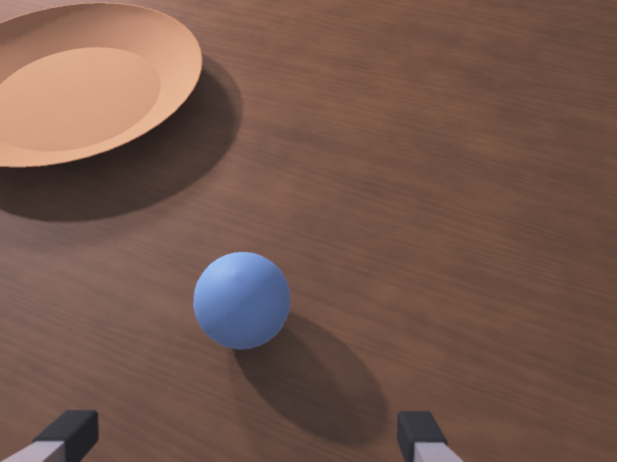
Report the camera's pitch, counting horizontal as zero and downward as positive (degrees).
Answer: Roughly 52°
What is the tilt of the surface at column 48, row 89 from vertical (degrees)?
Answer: Roughly 90°
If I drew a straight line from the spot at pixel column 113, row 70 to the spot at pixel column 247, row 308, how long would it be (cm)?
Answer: Roughly 38 cm
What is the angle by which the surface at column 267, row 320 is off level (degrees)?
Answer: Roughly 66°
